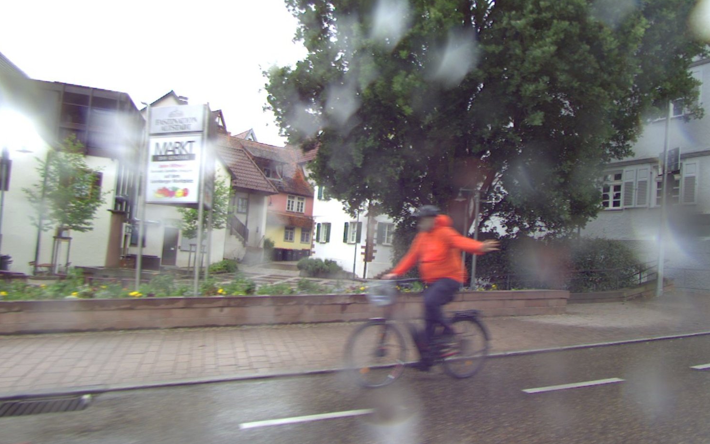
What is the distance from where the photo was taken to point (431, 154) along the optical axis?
561 inches

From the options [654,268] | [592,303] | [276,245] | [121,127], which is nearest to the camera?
[592,303]

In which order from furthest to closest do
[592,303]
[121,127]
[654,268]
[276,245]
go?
[276,245] > [121,127] > [654,268] > [592,303]

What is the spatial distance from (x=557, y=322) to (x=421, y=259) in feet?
19.0

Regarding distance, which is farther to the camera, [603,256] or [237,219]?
[237,219]

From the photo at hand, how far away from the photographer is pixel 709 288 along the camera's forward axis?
47.5 ft

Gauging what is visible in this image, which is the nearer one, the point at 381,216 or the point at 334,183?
the point at 334,183

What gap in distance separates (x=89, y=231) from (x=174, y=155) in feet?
54.2

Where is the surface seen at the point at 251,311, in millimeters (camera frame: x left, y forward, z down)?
(1744, 7930, 1452)

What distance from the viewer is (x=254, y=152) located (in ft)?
138

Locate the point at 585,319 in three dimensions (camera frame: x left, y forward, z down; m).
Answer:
(-4.38, 8.95, 1.77)

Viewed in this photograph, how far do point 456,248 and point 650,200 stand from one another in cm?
1405

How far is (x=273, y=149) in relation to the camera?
4571cm

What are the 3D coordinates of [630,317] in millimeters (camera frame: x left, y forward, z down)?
(-5415, 9254, 1805)

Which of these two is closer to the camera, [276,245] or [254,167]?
[254,167]

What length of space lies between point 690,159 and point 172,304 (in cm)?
1612

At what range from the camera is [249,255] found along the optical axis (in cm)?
3408

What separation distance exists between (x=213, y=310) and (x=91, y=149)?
18627 mm

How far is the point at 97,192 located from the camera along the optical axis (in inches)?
804

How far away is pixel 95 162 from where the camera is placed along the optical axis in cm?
2268

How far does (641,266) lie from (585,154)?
476 centimetres

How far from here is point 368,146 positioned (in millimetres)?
12579

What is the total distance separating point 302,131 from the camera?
1458 centimetres
